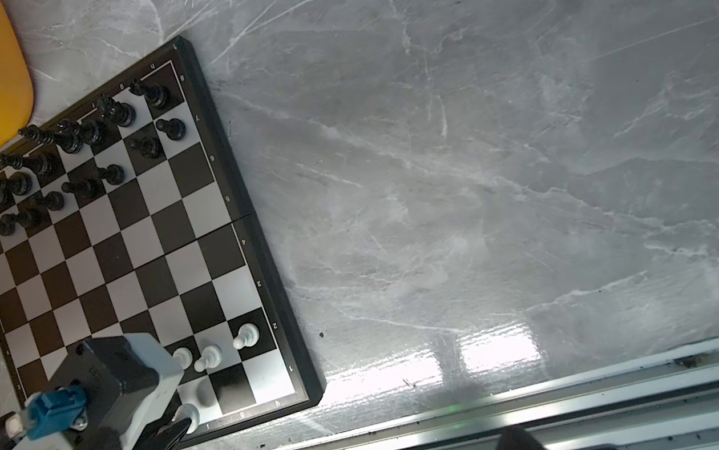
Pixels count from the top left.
Query: Please report the distance between the lens and the surface at x=590, y=101. Reply in plain English.
Result: The camera is 26.8 cm from the surface at x=590, y=101.
Query: How far into the scene is the board at pixel x=128, y=251, counting from the camera? Reply in plain English.
Result: 29.6 cm or so.
Query: distance from camera to the surface at x=192, y=68? Reply in plain English.
Result: Depth: 28.4 cm.
Query: From where this photo was taken, how far away is the surface at x=102, y=259? Reply in plain English.
Result: 29.9 cm or so.
Query: So how far away from us is the surface at x=408, y=337 in this picture? Reply in plain English.
Result: About 28.8 cm from the camera.
Query: Give an estimate of the distance between the surface at x=102, y=259 and the board at pixel x=128, y=251. Reply in plain English.
Result: approx 2.7 cm
